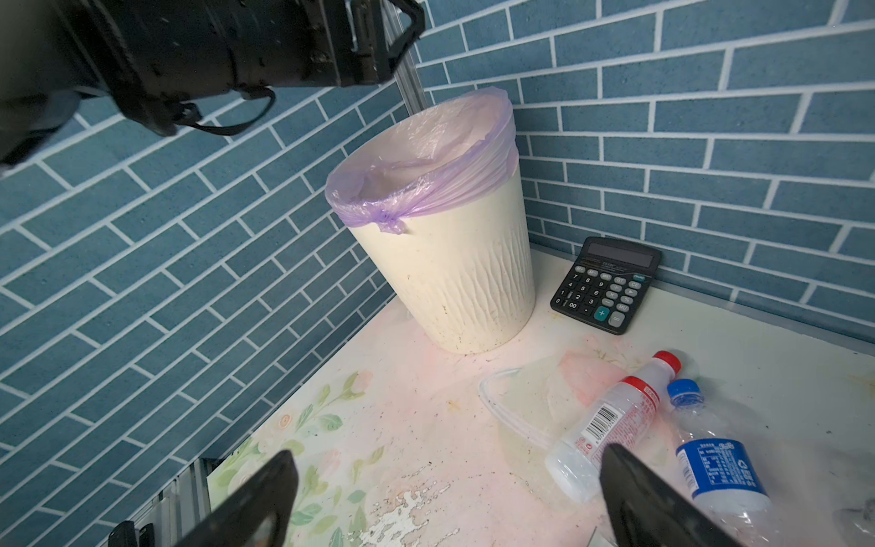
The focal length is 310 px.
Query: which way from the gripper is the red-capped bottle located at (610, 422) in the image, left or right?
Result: right
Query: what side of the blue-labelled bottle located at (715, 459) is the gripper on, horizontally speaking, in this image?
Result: left
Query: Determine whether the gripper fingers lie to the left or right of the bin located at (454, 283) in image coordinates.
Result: left
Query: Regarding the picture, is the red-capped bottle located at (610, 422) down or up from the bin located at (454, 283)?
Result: down
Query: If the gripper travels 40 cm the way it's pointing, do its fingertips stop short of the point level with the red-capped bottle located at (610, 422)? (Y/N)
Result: N
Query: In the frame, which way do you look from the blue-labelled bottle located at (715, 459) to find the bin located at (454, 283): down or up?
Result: up
